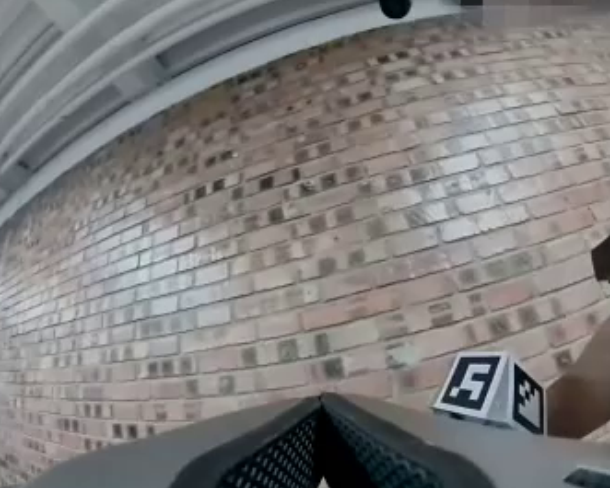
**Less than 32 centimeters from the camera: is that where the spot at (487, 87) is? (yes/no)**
no

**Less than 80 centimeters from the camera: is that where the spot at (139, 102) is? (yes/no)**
no

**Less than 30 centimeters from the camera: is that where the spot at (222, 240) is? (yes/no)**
no

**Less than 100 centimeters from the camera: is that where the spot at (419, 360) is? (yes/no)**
yes

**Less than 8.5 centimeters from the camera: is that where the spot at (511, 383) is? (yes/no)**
no

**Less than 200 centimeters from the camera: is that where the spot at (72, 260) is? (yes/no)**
yes

